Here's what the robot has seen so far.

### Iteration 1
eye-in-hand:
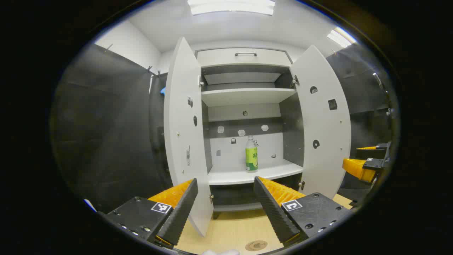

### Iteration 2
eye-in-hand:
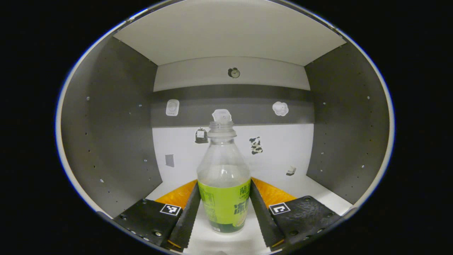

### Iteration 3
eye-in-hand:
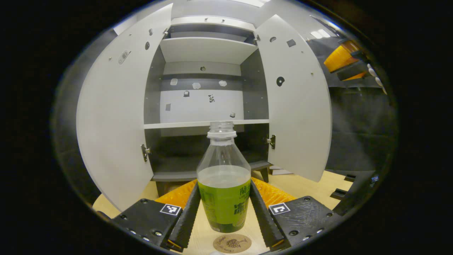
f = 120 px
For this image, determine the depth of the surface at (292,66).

Roughly 27.6 centimetres

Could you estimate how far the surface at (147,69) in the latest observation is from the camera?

Roughly 26.4 centimetres

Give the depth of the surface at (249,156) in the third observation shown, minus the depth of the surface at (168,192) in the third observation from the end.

45.1 centimetres

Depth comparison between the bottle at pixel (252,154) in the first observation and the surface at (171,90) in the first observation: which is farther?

The bottle at pixel (252,154) in the first observation

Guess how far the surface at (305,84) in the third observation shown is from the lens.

Roughly 25.0 centimetres

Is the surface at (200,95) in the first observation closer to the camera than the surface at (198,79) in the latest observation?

Yes

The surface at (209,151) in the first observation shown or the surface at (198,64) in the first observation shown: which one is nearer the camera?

The surface at (198,64) in the first observation shown

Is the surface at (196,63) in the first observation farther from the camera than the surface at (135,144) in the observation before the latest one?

Yes

